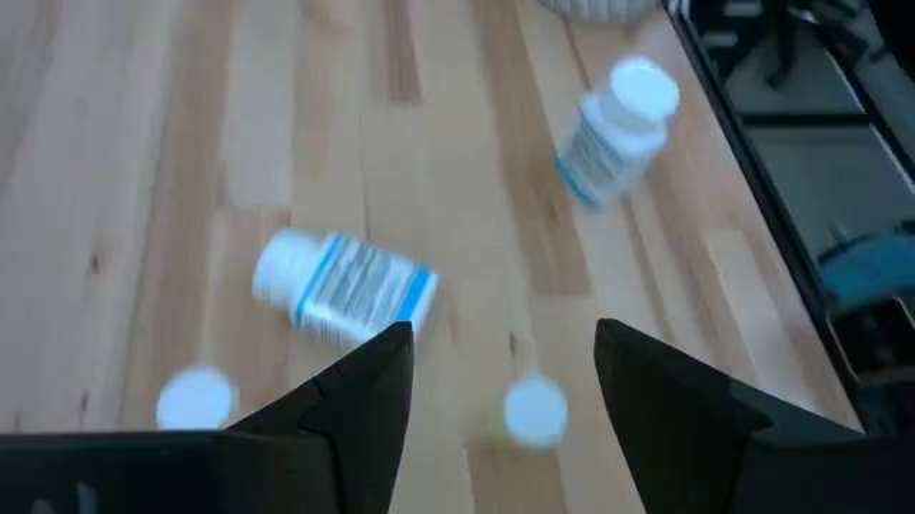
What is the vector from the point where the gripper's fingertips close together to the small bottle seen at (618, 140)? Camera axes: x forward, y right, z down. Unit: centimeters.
(14.6, 7.6, -8.6)
